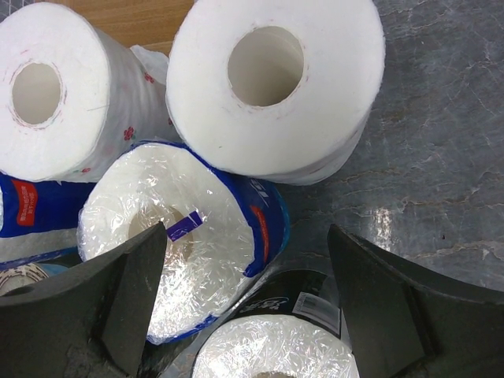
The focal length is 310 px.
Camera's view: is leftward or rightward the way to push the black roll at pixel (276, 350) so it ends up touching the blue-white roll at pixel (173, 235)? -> Leftward
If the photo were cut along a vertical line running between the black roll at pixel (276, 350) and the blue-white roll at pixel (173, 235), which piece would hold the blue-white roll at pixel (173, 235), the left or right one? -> Left
